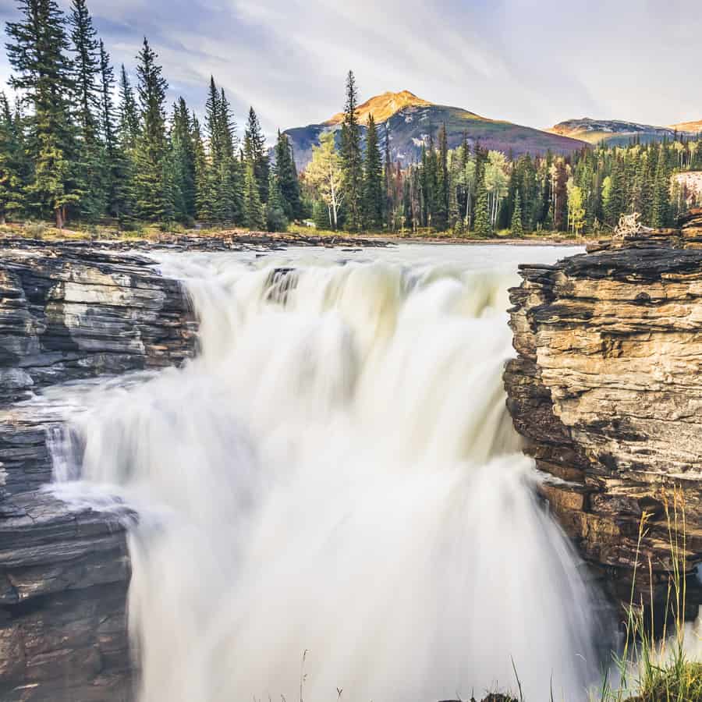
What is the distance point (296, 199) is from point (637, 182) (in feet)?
149

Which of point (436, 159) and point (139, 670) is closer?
point (139, 670)

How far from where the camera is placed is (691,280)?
4.89 meters

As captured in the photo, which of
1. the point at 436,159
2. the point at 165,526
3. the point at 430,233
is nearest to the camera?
the point at 165,526

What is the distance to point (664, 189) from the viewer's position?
54281 mm

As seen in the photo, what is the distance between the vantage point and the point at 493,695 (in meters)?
3.33

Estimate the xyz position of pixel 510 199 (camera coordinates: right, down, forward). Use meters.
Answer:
(22.26, -21.17, 59.09)

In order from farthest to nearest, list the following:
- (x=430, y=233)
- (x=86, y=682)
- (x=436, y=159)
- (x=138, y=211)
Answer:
(x=436, y=159) → (x=430, y=233) → (x=138, y=211) → (x=86, y=682)

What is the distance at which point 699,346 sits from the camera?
15.9 feet

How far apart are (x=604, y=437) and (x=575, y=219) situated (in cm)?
6477

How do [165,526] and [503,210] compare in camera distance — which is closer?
[165,526]

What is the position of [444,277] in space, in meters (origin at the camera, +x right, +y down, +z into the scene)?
(2.63, -2.06, 11.84)

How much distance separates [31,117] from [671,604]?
32.7 m

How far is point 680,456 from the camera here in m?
5.15

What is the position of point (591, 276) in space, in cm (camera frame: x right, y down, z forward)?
(322, -100, 566)

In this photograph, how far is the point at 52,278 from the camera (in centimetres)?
928

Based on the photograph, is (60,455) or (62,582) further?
(60,455)

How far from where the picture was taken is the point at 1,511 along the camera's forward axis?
17.6 feet

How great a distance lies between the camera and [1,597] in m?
4.98

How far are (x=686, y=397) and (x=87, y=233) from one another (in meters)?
27.2

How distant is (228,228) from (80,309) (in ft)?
86.4

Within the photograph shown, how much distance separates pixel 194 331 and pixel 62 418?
164 inches

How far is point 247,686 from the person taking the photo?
5.18m
